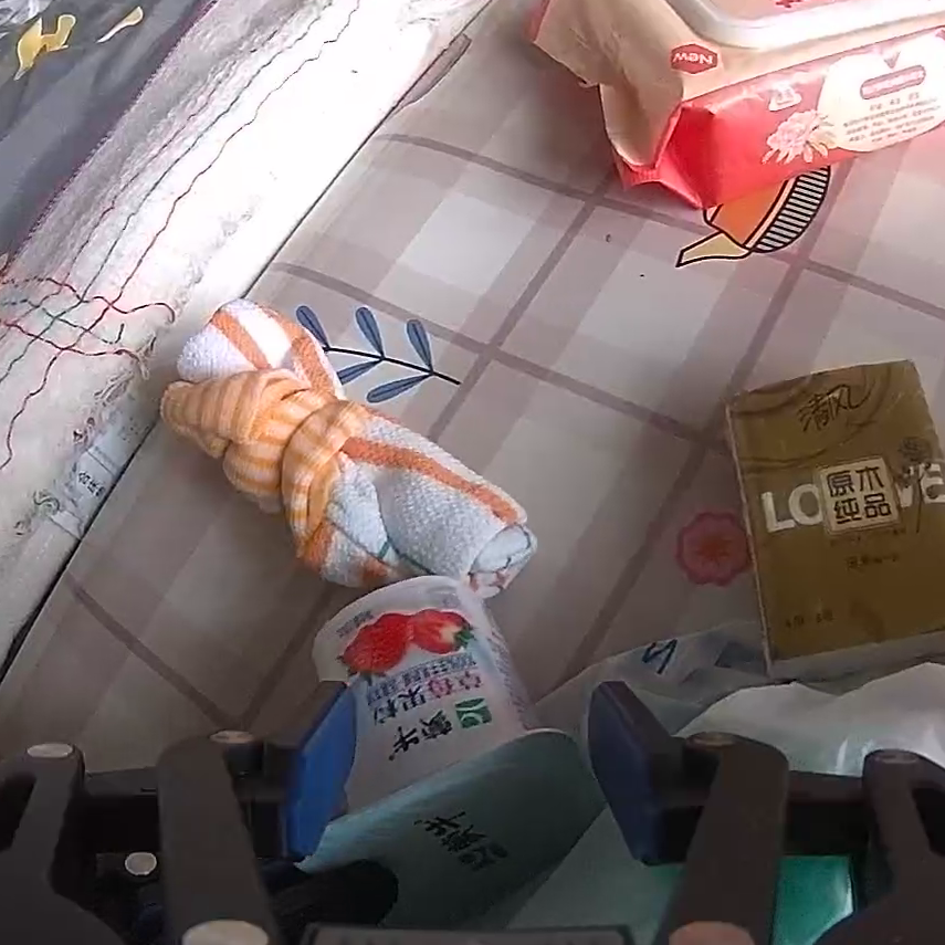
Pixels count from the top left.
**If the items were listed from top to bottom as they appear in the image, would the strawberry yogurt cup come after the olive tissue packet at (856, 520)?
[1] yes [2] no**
[1]

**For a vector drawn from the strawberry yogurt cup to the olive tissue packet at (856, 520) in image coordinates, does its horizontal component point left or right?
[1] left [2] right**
[2]

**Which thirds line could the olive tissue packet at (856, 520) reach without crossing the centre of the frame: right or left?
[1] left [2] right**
[2]

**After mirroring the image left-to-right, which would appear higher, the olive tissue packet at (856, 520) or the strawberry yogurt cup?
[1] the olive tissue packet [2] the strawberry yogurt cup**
[1]

